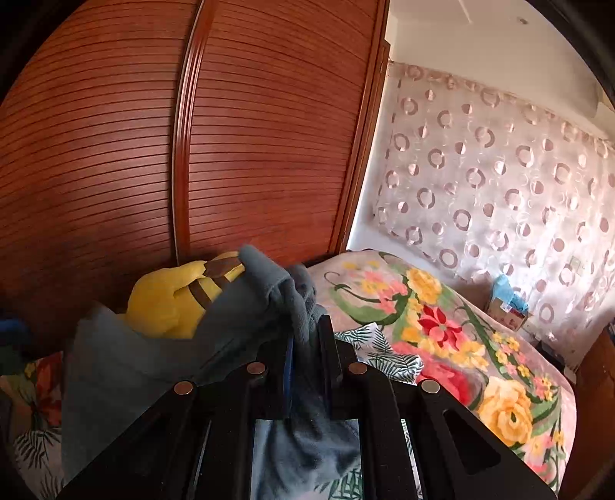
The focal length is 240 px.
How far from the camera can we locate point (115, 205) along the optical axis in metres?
0.463

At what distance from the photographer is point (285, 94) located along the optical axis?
0.629 m

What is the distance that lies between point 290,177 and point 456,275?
1.445 meters

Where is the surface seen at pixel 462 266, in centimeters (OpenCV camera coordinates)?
(115.0, 0.2, 152.4)

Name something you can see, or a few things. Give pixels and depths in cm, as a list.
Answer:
- bed (480, 346): 71.3 cm

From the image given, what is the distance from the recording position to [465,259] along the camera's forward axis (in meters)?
1.499

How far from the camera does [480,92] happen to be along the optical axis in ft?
3.373

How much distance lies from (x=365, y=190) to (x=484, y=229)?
107.4cm

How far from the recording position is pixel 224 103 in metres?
0.525

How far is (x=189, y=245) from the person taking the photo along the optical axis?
0.670m

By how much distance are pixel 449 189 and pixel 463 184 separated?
0.382ft

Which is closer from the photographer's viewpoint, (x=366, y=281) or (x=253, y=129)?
(x=253, y=129)

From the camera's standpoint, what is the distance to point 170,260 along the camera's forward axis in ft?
2.163

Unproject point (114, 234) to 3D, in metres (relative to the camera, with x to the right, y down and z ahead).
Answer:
(-0.504, -0.082, 0.491)

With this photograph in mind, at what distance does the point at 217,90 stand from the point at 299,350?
2.220 feet

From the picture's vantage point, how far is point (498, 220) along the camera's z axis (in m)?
1.247

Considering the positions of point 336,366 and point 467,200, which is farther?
point 467,200
